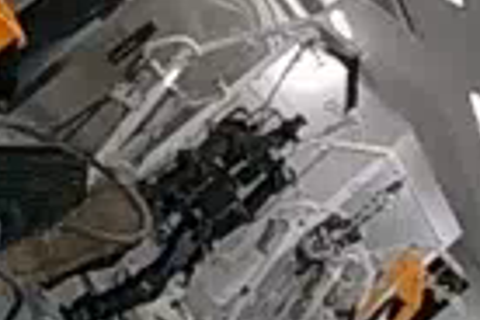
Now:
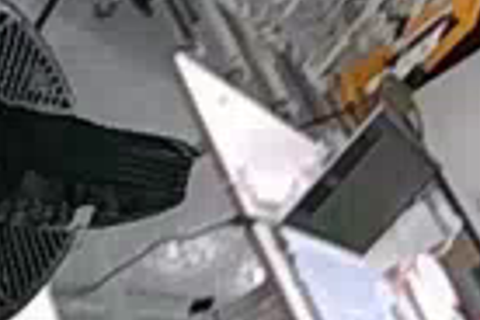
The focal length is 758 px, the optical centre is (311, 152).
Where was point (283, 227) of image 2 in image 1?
out of view
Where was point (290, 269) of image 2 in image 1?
out of view
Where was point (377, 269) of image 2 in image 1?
out of view
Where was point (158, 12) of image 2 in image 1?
out of view
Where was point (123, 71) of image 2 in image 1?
out of view
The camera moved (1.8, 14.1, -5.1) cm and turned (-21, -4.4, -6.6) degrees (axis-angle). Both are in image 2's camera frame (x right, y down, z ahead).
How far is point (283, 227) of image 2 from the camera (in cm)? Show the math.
Same point in image 1: out of view, so can't triangulate
Depth by eye ≈ 110.8 cm
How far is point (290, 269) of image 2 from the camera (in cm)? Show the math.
Same point in image 1: out of view, so can't triangulate
Depth by eye ≈ 105.7 cm
